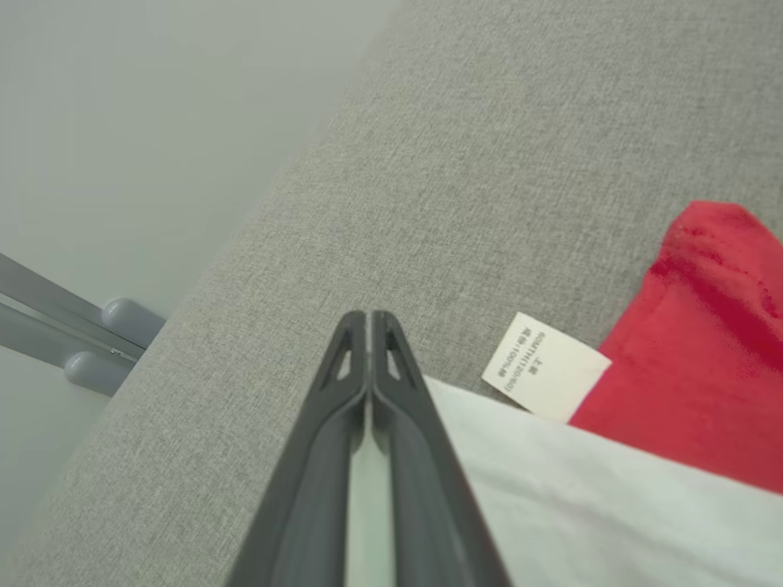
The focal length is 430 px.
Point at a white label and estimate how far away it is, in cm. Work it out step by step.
Position in the image: (544, 365)
Endpoints: (498, 344), (587, 394)
Apparent size = sqrt((587 - 498)^2 + (394 - 344)^2) = 102 px
Actual size: about 3.1 cm
Distance from the camera = focal length * actual size / apparent size = 430 * 3.1 / 102 = 13.1 cm
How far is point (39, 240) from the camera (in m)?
0.42
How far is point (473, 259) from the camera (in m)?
0.17
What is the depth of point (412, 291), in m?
0.18
